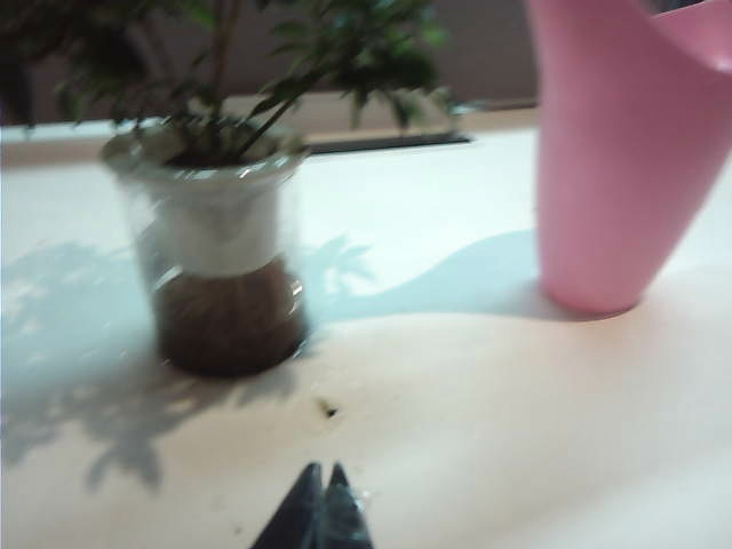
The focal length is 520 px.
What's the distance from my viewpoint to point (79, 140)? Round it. 27 in
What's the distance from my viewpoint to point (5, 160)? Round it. 24 in
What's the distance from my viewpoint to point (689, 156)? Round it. 12 in
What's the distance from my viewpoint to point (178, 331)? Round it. 13 in
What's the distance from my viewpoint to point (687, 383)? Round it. 13 in
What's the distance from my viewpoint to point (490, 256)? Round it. 19 in
